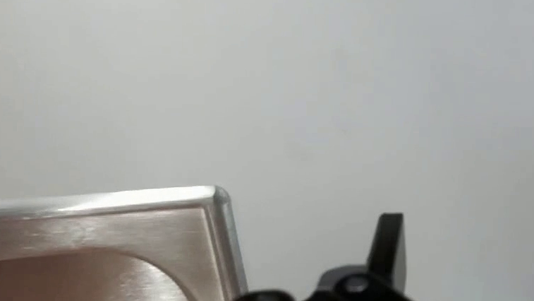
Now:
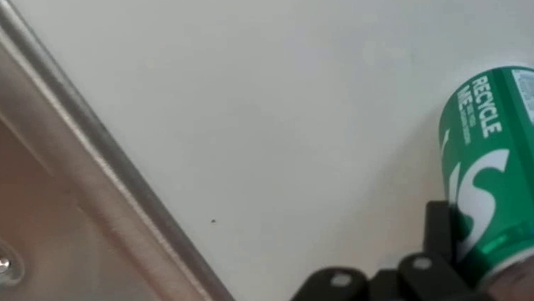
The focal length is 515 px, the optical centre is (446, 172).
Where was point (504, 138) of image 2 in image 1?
out of view
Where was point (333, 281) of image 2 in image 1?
on the gripper
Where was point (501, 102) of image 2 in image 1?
out of view
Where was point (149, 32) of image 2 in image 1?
[310, 281]
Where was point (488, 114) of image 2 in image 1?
out of view
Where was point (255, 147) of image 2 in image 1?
out of view
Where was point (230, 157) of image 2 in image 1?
out of view
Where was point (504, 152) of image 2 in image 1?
out of view
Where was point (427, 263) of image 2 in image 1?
on the gripper
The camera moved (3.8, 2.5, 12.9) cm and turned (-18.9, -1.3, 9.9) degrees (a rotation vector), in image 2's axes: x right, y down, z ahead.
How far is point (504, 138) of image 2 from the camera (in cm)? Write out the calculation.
In image 1: out of view, so can't triangulate
Depth by eye ~ 16.5 cm
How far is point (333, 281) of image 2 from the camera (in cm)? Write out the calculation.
In image 1: it moves with the camera, so can't triangulate
Depth by eye ~ 11.6 cm
